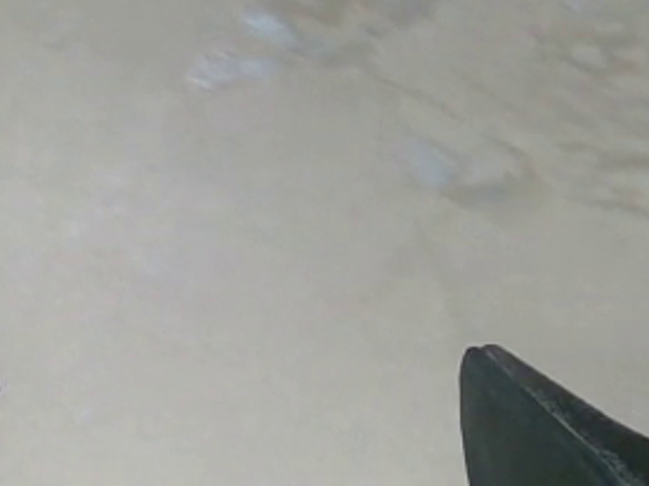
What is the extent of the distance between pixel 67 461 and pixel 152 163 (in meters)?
0.114

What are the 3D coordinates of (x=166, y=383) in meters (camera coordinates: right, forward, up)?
(-0.058, 0.367, -0.051)

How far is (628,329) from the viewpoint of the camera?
347 mm

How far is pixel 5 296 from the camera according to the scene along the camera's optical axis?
37.5cm

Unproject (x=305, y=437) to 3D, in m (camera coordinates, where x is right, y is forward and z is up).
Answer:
(-0.008, 0.360, -0.068)

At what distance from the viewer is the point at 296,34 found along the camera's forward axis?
1.189ft

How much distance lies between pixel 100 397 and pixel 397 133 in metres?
0.143

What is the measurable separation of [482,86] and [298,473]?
0.148 m

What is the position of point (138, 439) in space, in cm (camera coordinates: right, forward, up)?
(-6.9, 36.8, -7.2)

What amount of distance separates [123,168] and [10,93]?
0.053 m

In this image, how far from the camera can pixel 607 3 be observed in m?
0.349

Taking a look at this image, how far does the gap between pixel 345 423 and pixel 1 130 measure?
167 millimetres

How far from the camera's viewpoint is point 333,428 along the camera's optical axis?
359 millimetres

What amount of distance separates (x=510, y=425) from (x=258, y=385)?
0.244m

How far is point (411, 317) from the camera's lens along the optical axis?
35.6cm

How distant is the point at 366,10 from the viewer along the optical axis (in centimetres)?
36.0

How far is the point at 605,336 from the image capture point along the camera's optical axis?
348mm

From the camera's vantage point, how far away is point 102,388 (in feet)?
1.214
